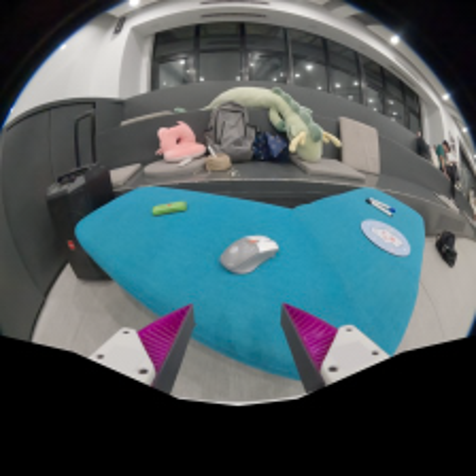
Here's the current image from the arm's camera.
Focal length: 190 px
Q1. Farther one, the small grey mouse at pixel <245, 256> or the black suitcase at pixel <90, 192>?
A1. the black suitcase

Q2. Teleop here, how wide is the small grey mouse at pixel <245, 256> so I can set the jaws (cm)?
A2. 5.3 centimetres

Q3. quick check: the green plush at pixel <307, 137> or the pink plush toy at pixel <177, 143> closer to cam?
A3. the green plush

